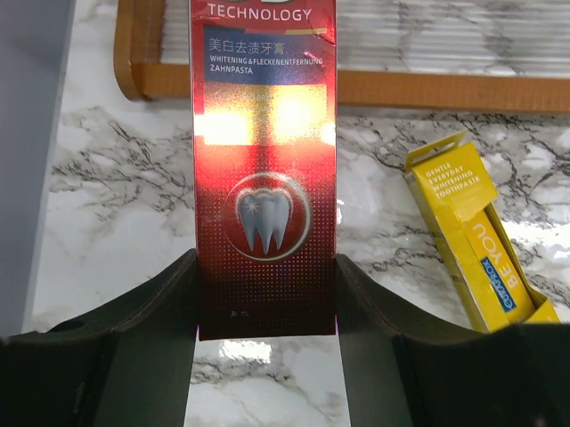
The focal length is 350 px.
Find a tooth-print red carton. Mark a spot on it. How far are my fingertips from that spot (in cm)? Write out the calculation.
Where the fingertips would meet: pixel (272, 261), depth ≈ 14.9 cm
Tooth-print red carton: pixel (264, 61), depth ≈ 12.8 cm
Ahead = object depth - fingertip depth = 12.8 - 14.9 = -2.1 cm
Right of the fingertips ≈ -0.2 cm
Down from the fingertips ≈ -7.6 cm
Distance = √(ahead² + right² + down²) = √((-2.1)² + (-0.2)² + (-7.6)²) = 7.9 cm
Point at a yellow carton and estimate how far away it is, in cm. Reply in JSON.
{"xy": [448, 180], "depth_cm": 19.3}
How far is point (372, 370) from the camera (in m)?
0.071
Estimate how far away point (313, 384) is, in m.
0.226
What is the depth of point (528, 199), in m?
0.224
